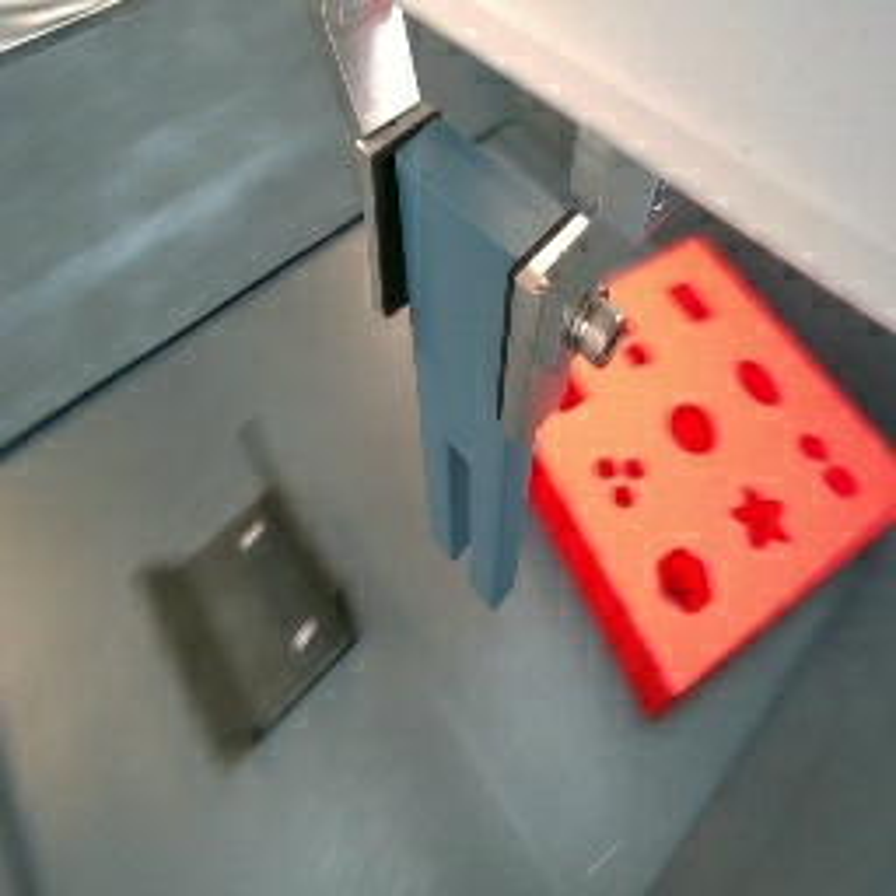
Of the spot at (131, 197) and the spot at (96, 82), the spot at (96, 82) is higher.
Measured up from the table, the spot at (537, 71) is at three hundred forty millimetres.
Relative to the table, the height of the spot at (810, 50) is three hundred fifty-four millimetres.
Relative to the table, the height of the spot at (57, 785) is zero millimetres.
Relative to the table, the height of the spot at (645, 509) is fifty millimetres.
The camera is three hundred eighty-four millimetres above the table.
